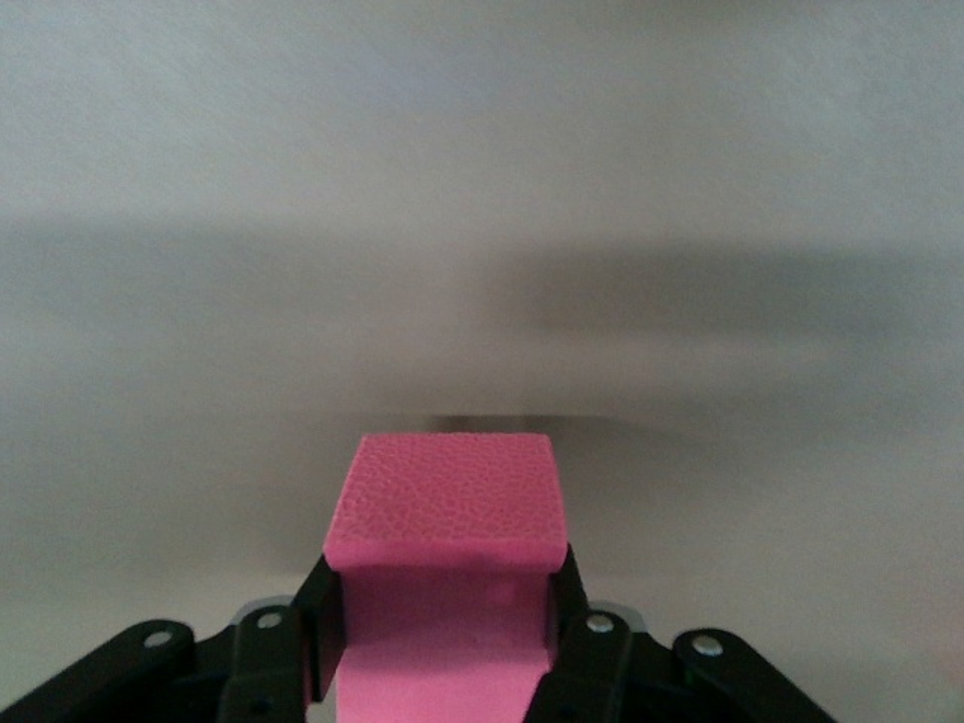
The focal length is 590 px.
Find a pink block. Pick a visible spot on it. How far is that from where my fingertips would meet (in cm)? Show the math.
Where the fingertips would meet: pixel (450, 588), depth ~ 16.4 cm
Pink block: pixel (446, 541), depth ~ 12.8 cm
Ahead = object depth - fingertip depth = 12.8 - 16.4 = -3.6 cm
Right of the fingertips ~ 0.2 cm
Down from the fingertips ~ -2.4 cm
Distance = sqrt(ahead**2 + right**2 + down**2) = sqrt((-3.6)**2 + 0.2**2 + (-2.4)**2) = 4.3 cm
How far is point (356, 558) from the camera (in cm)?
12.8
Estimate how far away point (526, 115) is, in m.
0.183
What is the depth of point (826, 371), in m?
0.215
